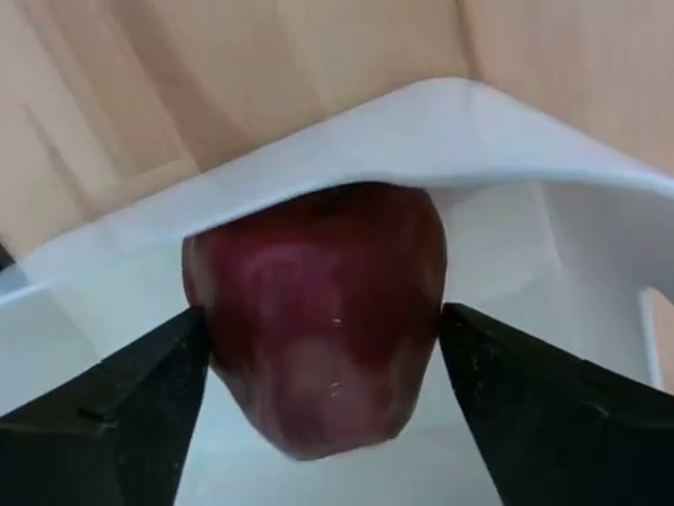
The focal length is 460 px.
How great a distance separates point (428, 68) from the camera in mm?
114

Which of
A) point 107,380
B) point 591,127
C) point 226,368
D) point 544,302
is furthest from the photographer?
point 544,302

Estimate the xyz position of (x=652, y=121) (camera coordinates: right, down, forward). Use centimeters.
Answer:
(7.5, -3.1, 11.5)

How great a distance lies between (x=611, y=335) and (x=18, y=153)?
0.196 m

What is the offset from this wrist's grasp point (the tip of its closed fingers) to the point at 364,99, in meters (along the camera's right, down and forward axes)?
(0.007, -0.059, 0.010)

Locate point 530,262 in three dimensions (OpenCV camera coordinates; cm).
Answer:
(5.6, 0.3, 13.9)

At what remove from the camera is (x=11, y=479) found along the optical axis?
0.038 m

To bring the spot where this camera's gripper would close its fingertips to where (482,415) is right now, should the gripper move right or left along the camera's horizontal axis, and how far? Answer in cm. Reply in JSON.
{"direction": "right", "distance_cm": 2.8}

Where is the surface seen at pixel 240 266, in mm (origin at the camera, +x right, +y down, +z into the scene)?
(-18, 3, 85)

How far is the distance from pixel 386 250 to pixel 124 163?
0.097 metres

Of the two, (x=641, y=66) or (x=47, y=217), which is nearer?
(x=641, y=66)

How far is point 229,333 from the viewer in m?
0.090

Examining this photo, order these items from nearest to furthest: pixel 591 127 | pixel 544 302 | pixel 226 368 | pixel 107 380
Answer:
1. pixel 107 380
2. pixel 226 368
3. pixel 591 127
4. pixel 544 302

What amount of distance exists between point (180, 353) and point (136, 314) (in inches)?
3.73

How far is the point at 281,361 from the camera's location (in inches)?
3.39

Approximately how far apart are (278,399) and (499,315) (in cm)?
8.7

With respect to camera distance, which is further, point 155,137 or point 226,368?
point 155,137

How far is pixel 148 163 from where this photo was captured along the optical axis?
0.454 feet

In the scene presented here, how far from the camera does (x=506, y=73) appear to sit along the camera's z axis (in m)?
0.113

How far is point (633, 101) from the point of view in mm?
113

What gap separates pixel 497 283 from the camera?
143 millimetres

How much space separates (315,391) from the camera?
0.291 feet

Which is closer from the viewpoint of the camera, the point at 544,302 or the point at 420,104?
the point at 420,104

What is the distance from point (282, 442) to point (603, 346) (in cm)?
10.5

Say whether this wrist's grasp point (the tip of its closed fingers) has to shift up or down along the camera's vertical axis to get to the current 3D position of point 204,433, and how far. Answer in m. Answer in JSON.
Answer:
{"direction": "down", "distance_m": 0.057}

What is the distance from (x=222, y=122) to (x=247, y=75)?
1.6 centimetres

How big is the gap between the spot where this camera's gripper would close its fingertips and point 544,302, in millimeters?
72
